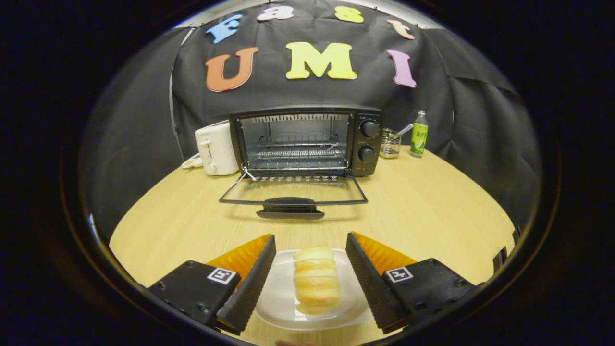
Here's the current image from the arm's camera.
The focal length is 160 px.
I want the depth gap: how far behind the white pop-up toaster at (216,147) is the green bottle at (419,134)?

11.8 centimetres

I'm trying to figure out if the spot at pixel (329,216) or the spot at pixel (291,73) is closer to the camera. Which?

The spot at pixel (329,216)

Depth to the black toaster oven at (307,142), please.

52.6 centimetres

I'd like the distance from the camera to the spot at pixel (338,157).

41.6 centimetres

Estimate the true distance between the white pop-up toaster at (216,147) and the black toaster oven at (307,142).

29.7 centimetres

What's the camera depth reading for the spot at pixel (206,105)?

60.2 centimetres

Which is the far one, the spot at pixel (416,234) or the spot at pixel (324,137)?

The spot at pixel (324,137)

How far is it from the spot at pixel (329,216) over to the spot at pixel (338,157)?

21.4 centimetres

